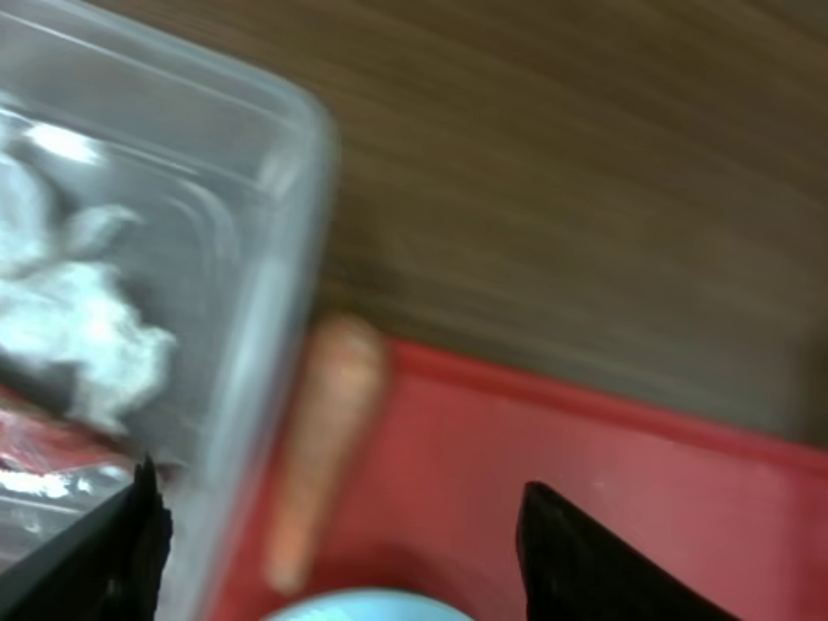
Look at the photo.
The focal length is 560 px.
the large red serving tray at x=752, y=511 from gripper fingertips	34.1 centimetres
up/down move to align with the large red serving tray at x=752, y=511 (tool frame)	down by 17.4 centimetres
